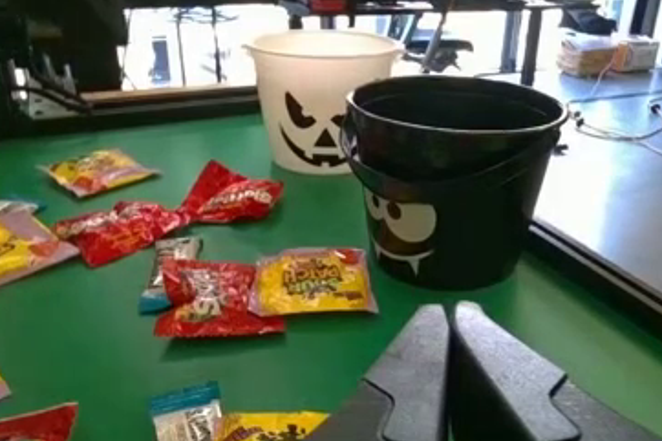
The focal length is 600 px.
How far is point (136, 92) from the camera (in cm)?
76.4
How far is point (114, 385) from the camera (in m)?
0.307
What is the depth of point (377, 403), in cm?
6.8
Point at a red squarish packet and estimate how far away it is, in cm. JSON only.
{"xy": [229, 198], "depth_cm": 49.0}
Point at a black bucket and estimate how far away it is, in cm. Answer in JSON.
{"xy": [441, 134], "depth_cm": 34.7}
